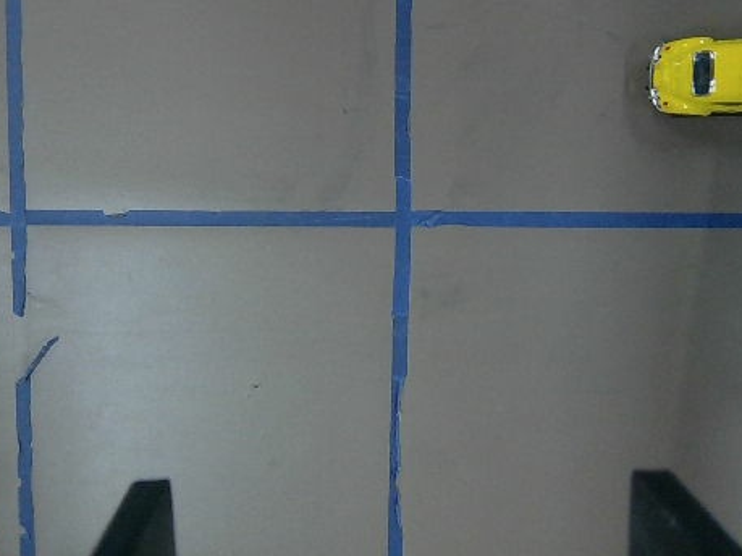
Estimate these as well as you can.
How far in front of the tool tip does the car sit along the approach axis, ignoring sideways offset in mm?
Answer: 288
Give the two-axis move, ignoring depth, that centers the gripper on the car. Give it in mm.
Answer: right: 196, then up: 117
